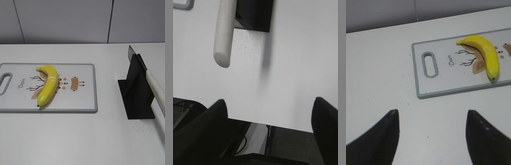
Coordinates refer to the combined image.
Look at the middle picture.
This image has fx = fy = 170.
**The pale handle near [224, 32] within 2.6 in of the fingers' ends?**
No

